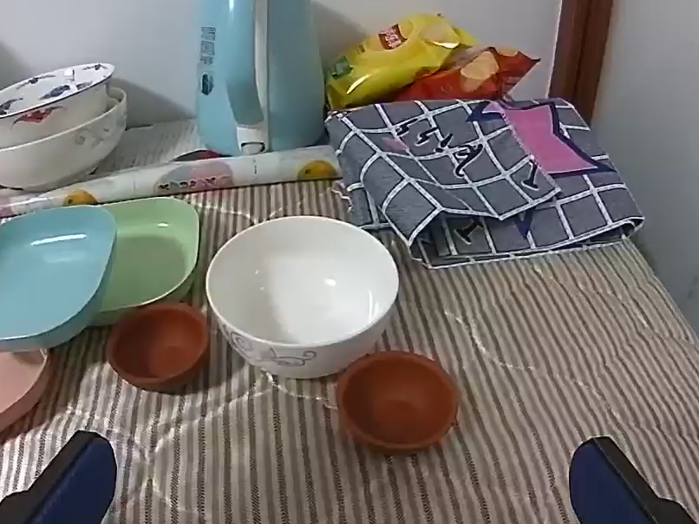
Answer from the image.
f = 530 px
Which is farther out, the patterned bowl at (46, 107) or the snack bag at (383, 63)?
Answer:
the snack bag
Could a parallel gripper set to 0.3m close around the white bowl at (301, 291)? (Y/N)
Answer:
Y
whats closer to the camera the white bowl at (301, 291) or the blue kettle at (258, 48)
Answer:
the white bowl
